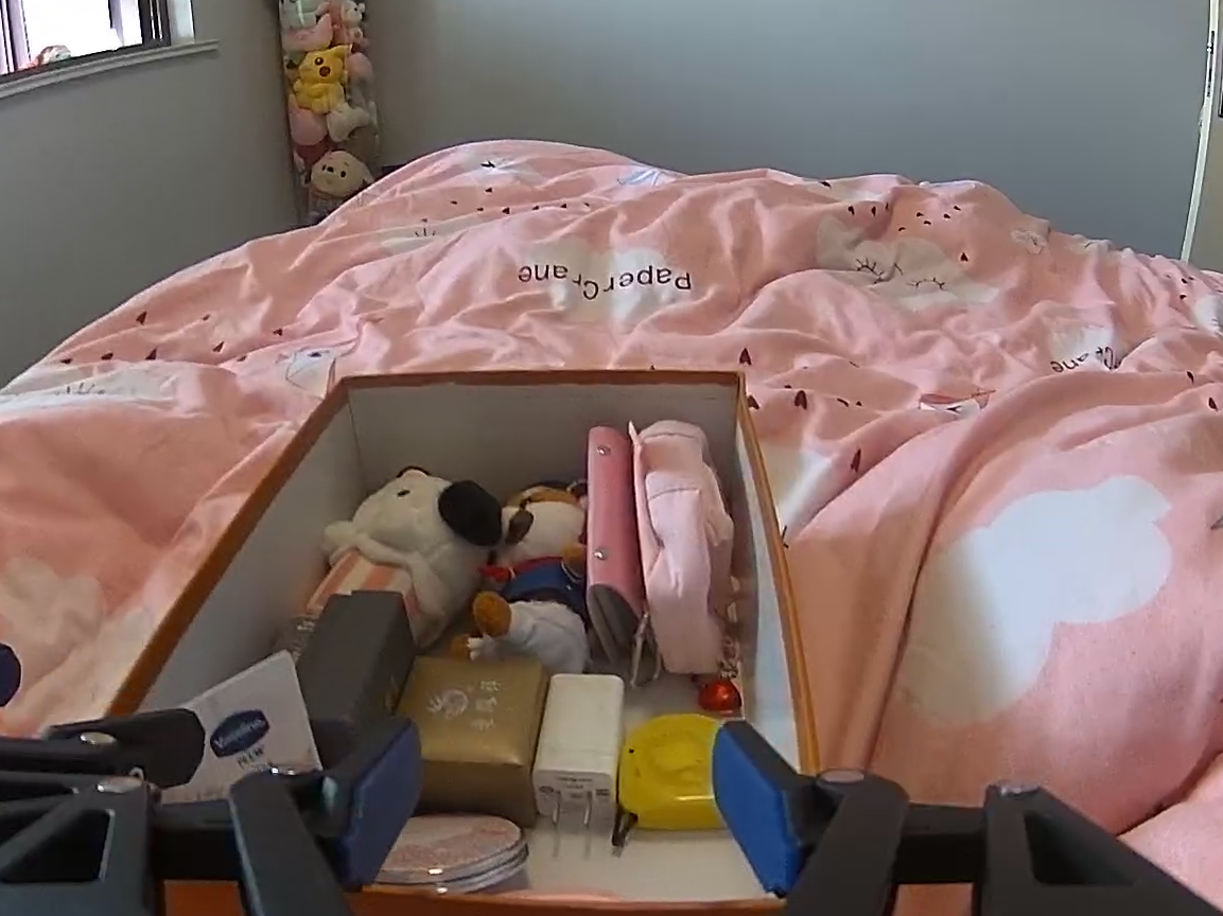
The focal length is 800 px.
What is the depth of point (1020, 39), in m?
1.452
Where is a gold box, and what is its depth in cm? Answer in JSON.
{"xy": [471, 719], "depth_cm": 30.8}
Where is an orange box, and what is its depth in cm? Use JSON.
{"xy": [779, 576], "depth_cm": 27.5}
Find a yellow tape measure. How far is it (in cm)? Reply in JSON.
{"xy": [675, 771], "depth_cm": 30.9}
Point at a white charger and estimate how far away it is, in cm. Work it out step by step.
Location: (579, 751)
Endpoints: (537, 748), (618, 756)
Span in pixels = sqrt((618 - 537)^2 + (756 - 748)^2) = 81 px
Real span: about 3.2 cm
Distance from the camera = focal length * real span / span in pixels = 800 * 3.2 / 81 = 31.6 cm
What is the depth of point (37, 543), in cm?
40.9
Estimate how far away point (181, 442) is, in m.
0.489
